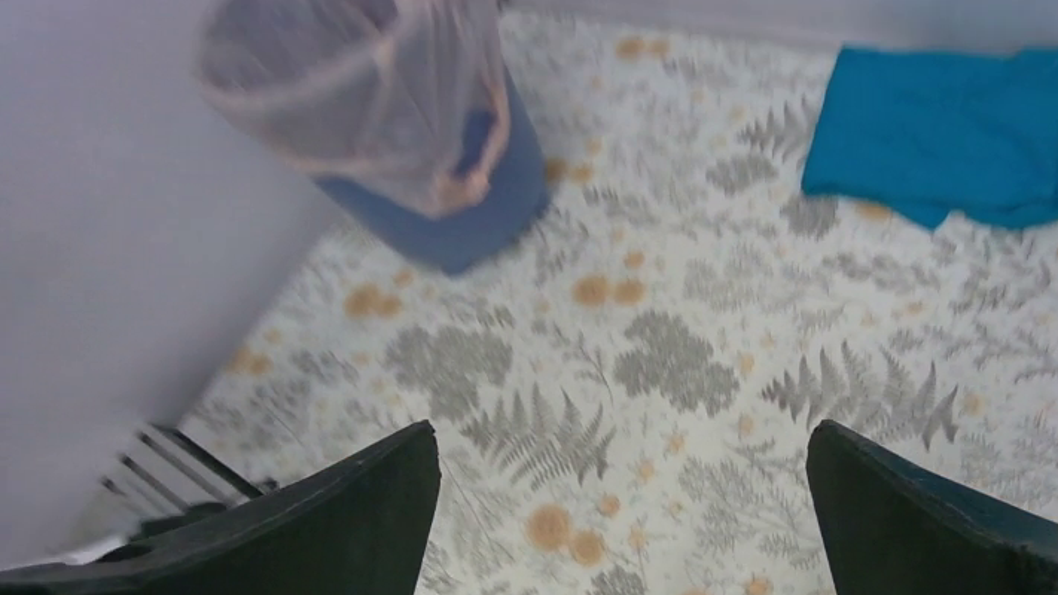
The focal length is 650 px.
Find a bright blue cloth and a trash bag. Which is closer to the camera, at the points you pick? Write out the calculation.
Bright blue cloth: pixel (945, 127), depth ≈ 60.6 cm
Trash bag: pixel (348, 75), depth ≈ 45.1 cm
Comparison: 45.1 < 60.6
Closer: trash bag
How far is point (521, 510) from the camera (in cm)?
57.0
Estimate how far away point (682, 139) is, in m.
0.71
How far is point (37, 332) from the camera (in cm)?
62.1
